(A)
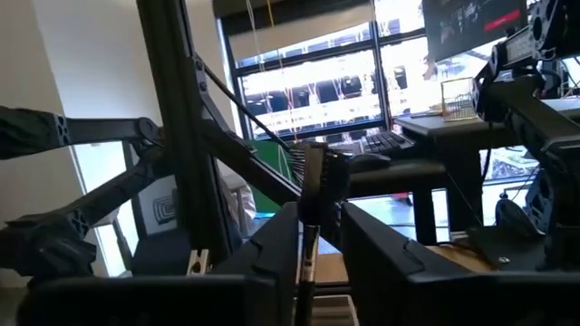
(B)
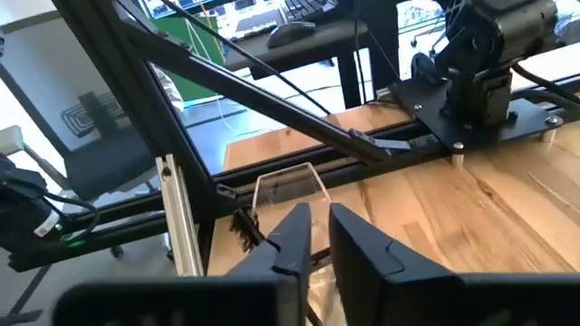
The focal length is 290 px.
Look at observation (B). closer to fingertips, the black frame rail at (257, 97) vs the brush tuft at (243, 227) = the black frame rail
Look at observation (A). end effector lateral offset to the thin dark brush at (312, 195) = left: 0.5 cm
